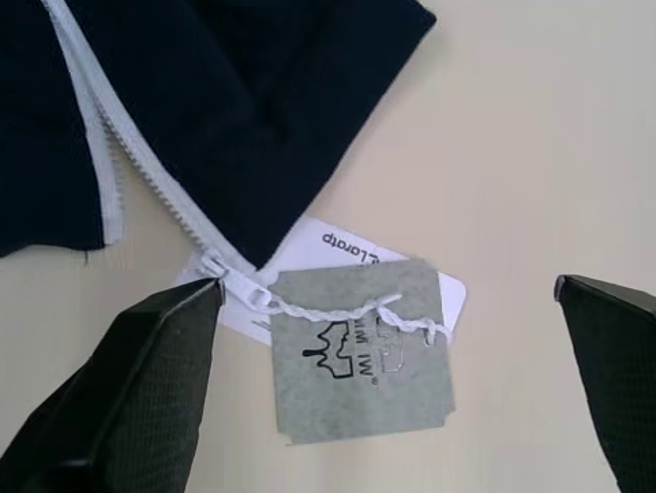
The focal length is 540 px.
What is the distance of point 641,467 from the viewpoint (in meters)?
0.073

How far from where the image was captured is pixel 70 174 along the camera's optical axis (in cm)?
21.5

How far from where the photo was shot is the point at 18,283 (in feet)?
0.702

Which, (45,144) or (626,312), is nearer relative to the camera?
(626,312)

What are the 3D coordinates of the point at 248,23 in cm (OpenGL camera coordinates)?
(-3.4, 9.6, -23.2)

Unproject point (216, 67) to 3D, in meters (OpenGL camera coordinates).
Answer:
(-0.046, 0.074, -0.224)

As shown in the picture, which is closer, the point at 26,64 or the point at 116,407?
the point at 116,407

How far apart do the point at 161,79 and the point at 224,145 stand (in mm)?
36

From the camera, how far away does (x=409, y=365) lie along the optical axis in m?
0.220

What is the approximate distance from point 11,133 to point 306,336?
14.0cm

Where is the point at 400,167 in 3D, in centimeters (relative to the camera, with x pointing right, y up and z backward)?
(3.2, 3.5, -24.0)

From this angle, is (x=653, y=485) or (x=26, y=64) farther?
(x=26, y=64)

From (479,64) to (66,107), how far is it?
0.604 ft

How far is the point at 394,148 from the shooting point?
242 millimetres

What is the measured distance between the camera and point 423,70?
0.827 ft

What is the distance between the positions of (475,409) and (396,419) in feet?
0.107

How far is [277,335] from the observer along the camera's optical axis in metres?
0.219

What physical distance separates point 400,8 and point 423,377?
0.164 meters

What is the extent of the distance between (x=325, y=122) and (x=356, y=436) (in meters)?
0.131

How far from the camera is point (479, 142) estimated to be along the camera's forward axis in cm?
24.6

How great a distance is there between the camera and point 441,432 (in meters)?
0.213
